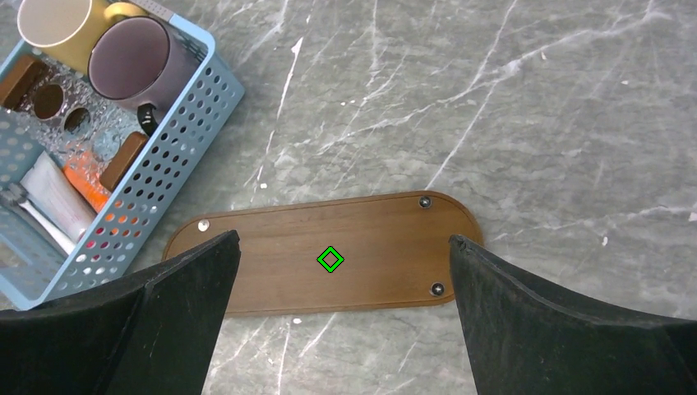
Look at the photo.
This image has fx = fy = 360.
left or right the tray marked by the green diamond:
left
